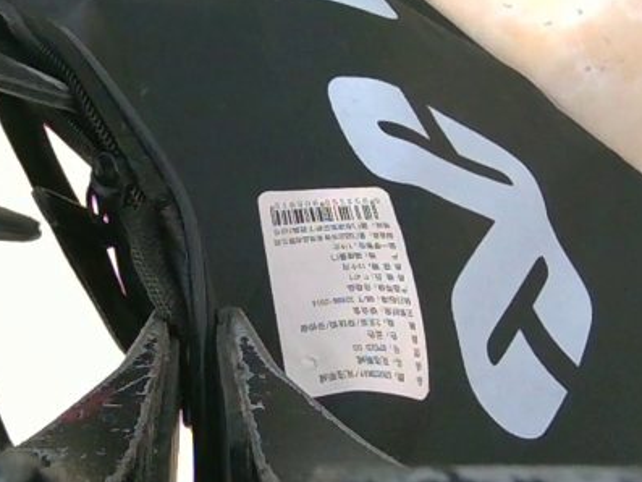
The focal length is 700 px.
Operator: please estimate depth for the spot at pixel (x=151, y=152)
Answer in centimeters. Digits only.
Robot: 15.3
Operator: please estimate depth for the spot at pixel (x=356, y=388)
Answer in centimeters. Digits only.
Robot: 15.6
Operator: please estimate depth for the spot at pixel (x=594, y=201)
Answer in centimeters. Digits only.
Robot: 25.6
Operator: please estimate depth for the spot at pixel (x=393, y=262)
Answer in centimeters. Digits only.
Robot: 17.9
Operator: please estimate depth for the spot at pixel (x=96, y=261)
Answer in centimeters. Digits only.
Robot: 16.1
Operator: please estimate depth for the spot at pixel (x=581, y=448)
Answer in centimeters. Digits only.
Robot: 18.3
